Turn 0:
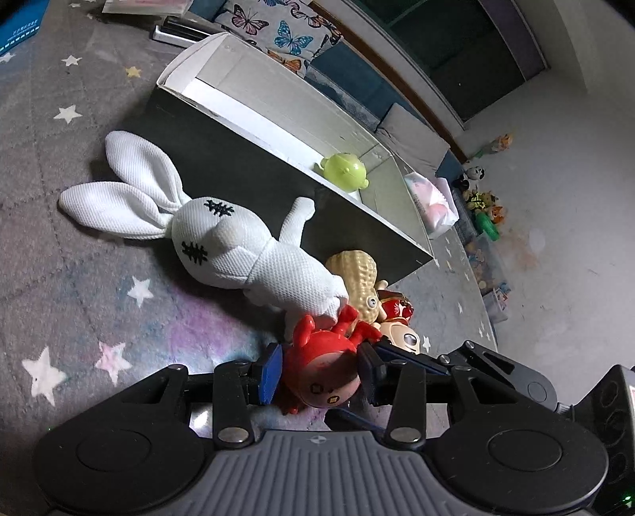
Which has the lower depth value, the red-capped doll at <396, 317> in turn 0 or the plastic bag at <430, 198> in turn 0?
The red-capped doll
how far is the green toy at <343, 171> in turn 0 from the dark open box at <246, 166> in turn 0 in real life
About 16.6 cm
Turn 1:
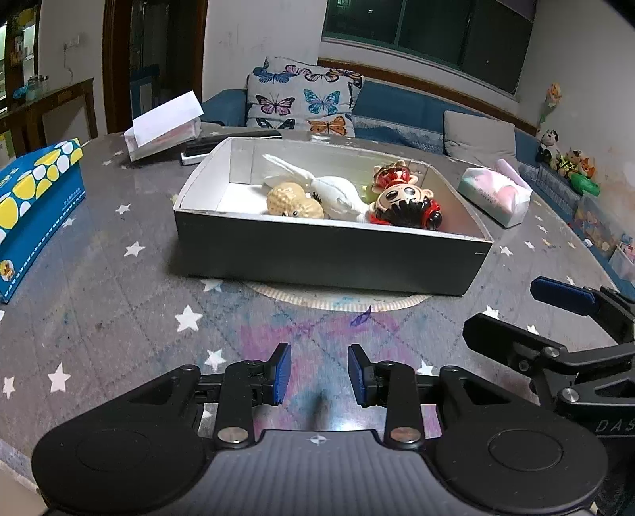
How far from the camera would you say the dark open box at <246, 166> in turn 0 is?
About 17.2 cm
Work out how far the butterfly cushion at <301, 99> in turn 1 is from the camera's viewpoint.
About 141.5 cm
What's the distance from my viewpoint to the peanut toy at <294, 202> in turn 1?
About 29.4 cm
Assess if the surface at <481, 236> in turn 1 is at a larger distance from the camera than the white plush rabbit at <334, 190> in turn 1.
No
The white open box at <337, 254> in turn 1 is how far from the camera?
About 23.6 cm
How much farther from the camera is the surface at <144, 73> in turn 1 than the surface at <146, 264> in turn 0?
200.5 cm
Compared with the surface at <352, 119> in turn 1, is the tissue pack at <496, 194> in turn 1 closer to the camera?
Yes
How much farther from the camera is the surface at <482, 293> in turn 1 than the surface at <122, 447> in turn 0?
24.6 cm
